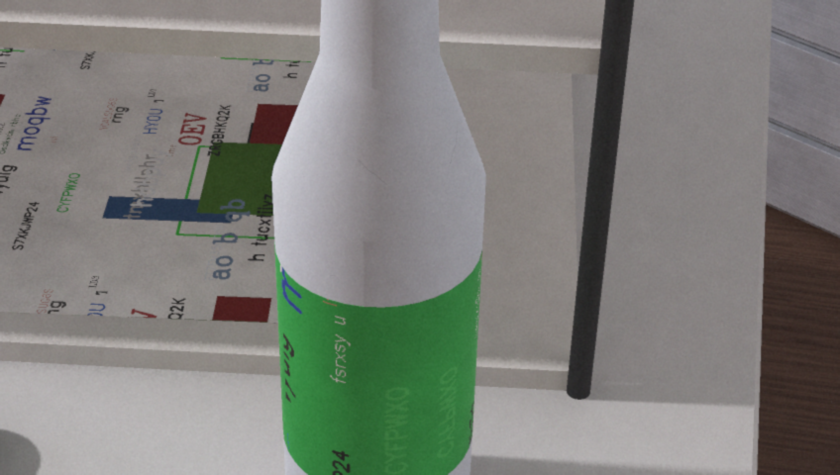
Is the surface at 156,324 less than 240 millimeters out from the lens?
No.
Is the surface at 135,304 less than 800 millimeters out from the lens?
Yes.
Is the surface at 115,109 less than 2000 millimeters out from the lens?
Yes.
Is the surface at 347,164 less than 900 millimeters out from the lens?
Yes.
